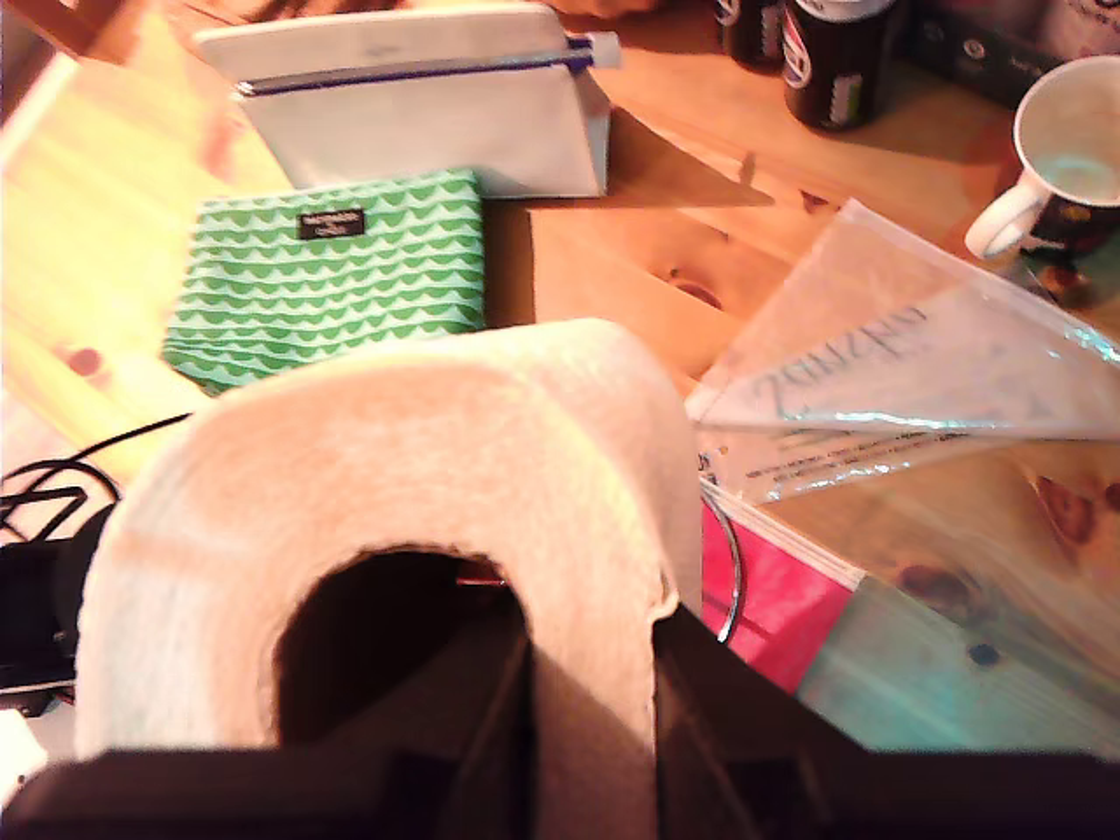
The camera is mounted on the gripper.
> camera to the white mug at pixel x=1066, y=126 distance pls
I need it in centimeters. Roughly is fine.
approximately 43 cm
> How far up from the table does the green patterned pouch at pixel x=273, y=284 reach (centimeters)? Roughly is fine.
approximately 5 cm
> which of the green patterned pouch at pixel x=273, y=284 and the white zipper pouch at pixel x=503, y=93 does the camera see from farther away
the green patterned pouch
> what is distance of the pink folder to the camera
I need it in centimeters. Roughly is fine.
approximately 44 cm
